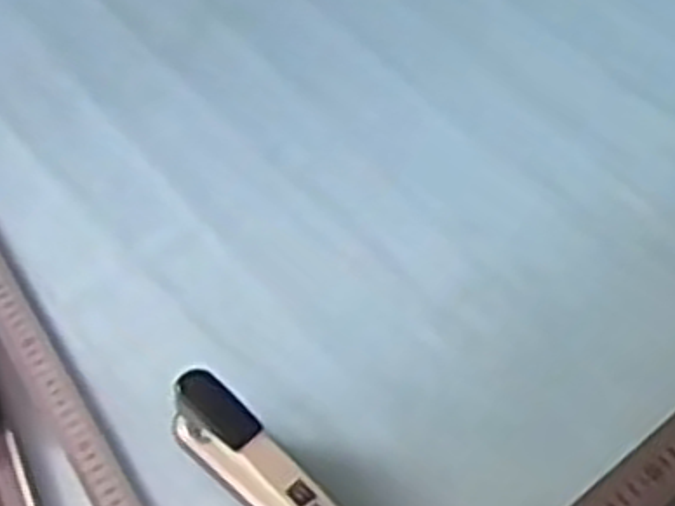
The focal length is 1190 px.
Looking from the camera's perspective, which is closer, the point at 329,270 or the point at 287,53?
the point at 329,270

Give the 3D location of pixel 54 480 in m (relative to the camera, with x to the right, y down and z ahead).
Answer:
(-0.183, 0.148, 0.771)

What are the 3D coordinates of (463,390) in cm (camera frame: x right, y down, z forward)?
(8.4, 9.2, 79.1)

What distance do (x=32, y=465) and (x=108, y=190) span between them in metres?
0.23

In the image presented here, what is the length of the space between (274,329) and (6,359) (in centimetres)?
19.0

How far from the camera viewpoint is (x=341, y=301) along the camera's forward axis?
0.83 m

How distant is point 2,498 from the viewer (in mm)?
761

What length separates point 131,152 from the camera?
0.93 metres

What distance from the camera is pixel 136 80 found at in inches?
37.99

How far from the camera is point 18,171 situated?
92.2cm

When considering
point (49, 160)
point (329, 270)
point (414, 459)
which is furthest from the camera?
point (49, 160)

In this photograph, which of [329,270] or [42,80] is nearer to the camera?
[329,270]

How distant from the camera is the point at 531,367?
79.3 centimetres

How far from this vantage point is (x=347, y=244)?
858mm

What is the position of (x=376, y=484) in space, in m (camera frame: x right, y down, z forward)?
(0.025, 0.147, 0.754)

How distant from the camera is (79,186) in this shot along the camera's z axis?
3.019 ft

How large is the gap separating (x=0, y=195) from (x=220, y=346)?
0.23 m

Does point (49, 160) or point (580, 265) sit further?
point (49, 160)

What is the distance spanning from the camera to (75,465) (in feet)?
2.56

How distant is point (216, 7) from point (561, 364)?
0.41m

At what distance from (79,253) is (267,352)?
173 millimetres

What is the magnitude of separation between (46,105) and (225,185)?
16.8cm

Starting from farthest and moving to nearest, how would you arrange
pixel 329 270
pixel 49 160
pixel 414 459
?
pixel 49 160, pixel 329 270, pixel 414 459
